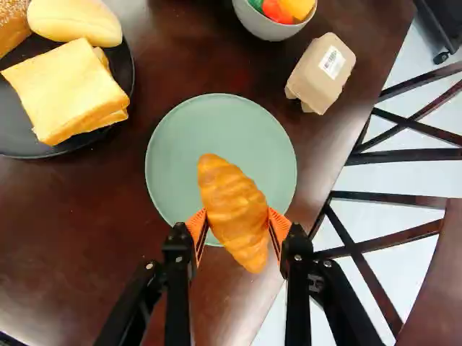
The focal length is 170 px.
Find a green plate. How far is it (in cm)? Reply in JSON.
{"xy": [225, 125], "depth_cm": 29.8}
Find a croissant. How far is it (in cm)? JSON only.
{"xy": [236, 207], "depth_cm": 16.4}
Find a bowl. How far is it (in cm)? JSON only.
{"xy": [268, 30], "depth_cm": 29.6}
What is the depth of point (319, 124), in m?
0.366
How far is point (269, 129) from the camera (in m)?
0.316
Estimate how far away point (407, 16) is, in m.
0.495
